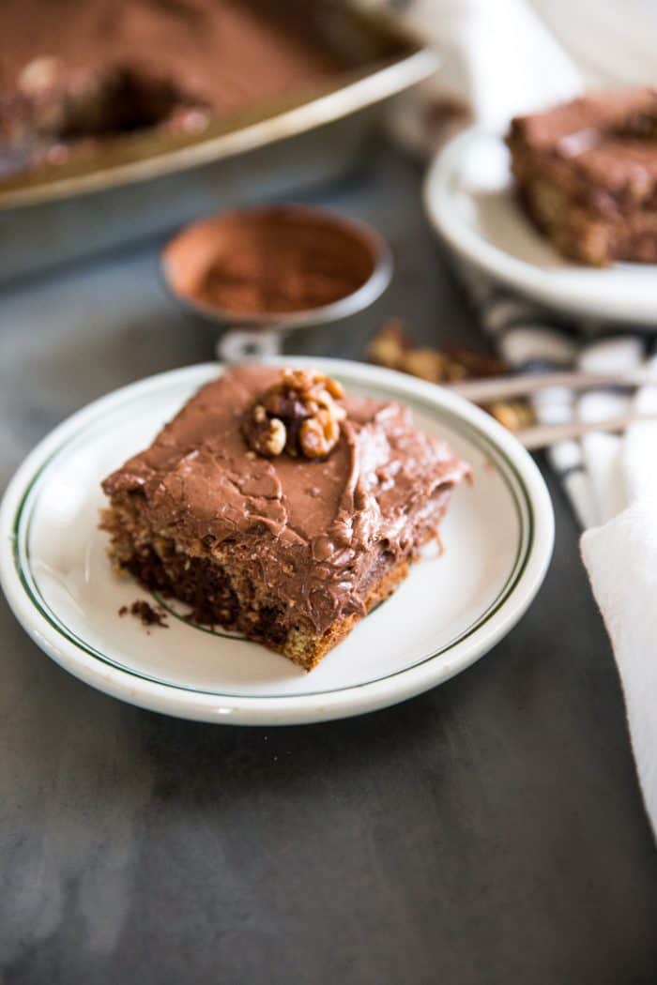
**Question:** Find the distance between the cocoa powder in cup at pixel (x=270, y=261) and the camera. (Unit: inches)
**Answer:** about 21.0 in

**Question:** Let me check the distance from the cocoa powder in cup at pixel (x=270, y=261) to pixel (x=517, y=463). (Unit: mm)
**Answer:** about 149 mm

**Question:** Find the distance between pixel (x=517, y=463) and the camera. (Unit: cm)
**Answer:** about 42.4 cm

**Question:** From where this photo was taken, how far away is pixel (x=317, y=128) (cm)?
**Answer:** about 56.9 cm

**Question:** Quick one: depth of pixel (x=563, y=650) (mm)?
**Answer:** about 409 mm

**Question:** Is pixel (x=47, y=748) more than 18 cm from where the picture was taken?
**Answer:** yes

